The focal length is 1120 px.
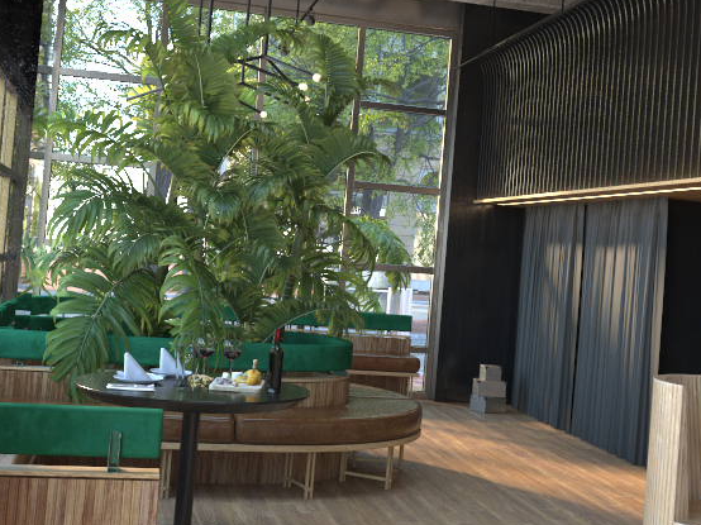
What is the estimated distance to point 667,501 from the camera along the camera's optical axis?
333cm

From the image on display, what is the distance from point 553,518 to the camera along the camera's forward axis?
646 centimetres

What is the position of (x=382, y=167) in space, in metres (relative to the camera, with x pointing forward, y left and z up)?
(7.17, -0.21, 0.61)

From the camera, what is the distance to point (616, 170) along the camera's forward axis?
8.09 metres

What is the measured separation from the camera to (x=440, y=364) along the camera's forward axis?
1133 cm

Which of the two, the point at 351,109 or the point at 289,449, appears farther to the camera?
the point at 351,109

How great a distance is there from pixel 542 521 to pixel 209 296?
233cm

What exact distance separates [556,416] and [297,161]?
12.5 feet

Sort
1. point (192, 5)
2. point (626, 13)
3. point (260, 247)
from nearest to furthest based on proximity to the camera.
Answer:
1. point (260, 247)
2. point (626, 13)
3. point (192, 5)

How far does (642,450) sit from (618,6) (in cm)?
332

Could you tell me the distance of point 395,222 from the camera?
11444 mm

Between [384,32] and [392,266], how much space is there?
2.39m

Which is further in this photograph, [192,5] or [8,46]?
[192,5]

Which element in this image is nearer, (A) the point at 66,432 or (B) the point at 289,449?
(A) the point at 66,432

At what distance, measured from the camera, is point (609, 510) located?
6.76 m

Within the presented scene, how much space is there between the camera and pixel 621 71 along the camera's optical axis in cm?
807

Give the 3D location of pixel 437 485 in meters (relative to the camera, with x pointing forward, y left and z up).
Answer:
(7.19, -0.56, -1.41)

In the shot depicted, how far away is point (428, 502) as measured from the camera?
6652mm

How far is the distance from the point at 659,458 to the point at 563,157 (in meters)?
5.93

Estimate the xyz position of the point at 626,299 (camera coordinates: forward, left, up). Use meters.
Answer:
(8.75, -2.18, -0.29)

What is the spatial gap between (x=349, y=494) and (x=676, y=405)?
3699 millimetres

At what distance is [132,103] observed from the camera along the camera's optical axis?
10.9 metres

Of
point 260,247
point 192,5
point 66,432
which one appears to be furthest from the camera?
point 192,5
